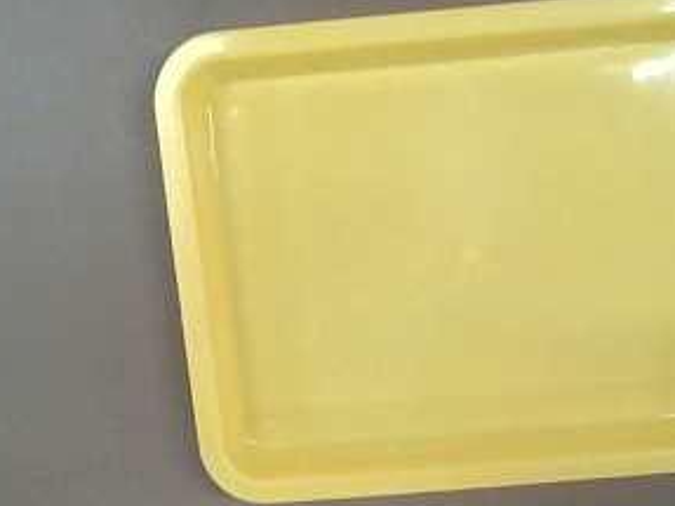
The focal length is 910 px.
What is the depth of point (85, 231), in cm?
52.9
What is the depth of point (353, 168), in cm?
51.8
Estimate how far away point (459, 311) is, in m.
0.534
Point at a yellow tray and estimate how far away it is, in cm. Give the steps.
Location: (471, 276)
Edge pixels: (462, 10), (503, 486)
Size in the image = sqrt((503 - 462)^2 + (486 - 10)^2) = 478 px
True size: about 26.5 cm
Distance from the camera = focal length * true size / size in the image = 910 * 26.5 / 478 = 50.4 cm
